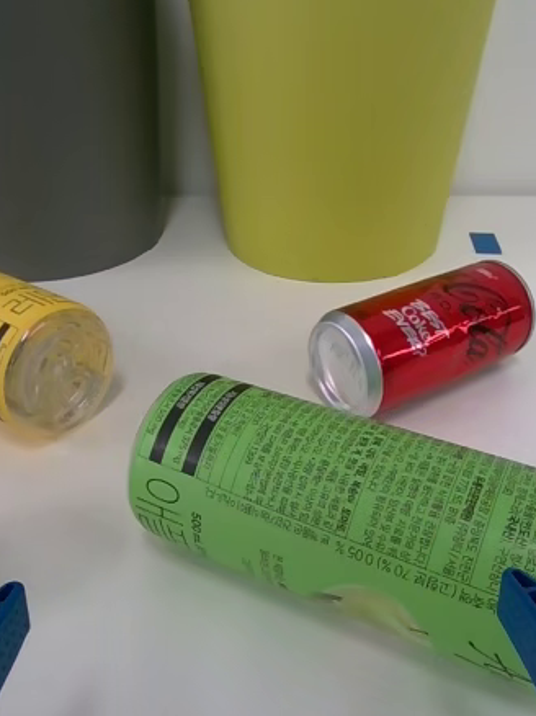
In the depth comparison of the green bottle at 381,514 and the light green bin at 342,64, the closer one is the green bottle.
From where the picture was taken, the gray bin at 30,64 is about 36.3 cm away.
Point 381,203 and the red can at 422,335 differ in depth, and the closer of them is the red can at 422,335.
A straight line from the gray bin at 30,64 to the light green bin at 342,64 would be 17.1 cm long.
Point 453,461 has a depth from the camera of 18.7 cm.
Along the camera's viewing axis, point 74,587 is 22.8 cm out.
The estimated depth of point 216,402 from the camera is 21.4 cm.
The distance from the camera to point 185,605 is 22.1 cm.
